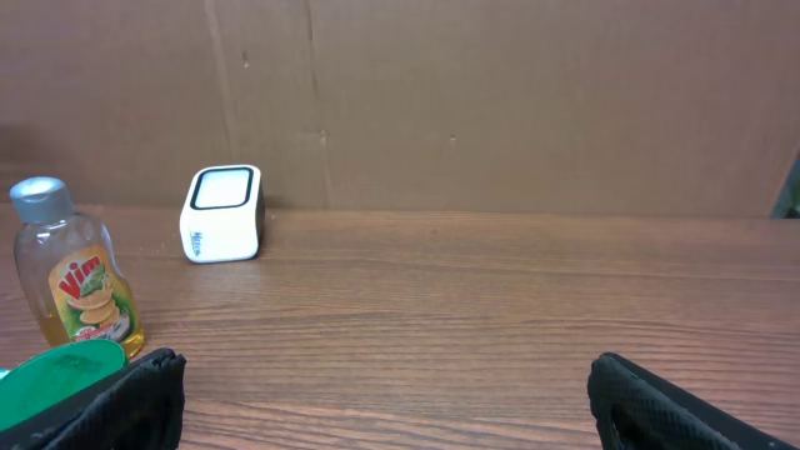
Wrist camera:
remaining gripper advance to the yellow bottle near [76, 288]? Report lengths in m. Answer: About 0.184 m along the axis.
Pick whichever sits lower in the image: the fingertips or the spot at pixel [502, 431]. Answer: In the image, the spot at pixel [502, 431] appears lower than the fingertips.
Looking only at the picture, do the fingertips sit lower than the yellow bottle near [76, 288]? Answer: Yes.
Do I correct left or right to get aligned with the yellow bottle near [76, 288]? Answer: For the yellow bottle near [76, 288], it's left.
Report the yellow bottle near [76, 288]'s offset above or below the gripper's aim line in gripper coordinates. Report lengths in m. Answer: The gripper should go 0.101 m down.
